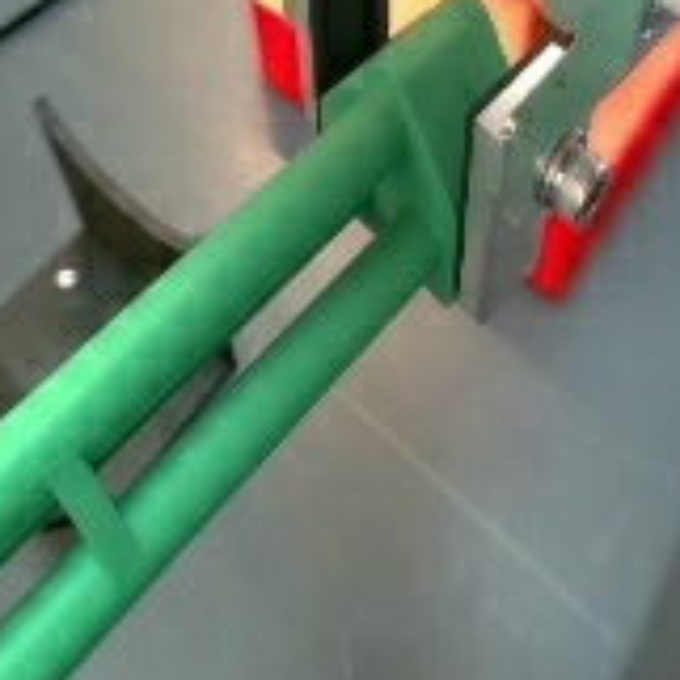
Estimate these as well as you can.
* **farther from lens, pixel x=559, y=272 or pixel x=314, y=196:** pixel x=559, y=272
* **distance between pixel x=601, y=238 and pixel x=517, y=576:** 6.4 inches
* **distance pixel x=187, y=111 to pixel x=255, y=580:** 9.7 inches
